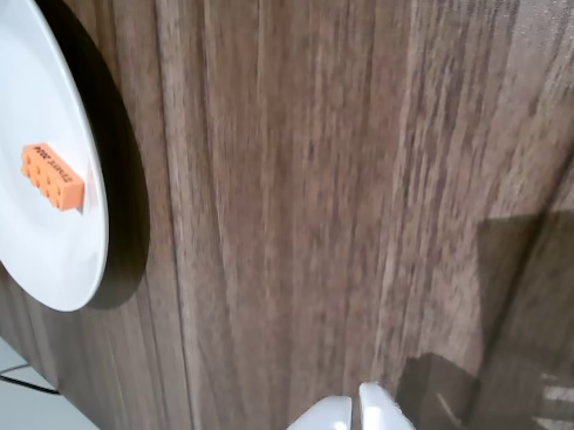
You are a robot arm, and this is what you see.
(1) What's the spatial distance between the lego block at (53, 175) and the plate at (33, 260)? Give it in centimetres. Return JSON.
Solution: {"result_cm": 9.4}
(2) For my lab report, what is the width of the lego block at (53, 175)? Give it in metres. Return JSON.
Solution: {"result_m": 0.020}
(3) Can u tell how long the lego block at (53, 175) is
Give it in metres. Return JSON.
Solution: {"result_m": 0.042}
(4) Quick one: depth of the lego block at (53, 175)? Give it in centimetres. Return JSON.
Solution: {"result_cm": 20.9}
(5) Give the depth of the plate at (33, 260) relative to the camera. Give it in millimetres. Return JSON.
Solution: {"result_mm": 273}
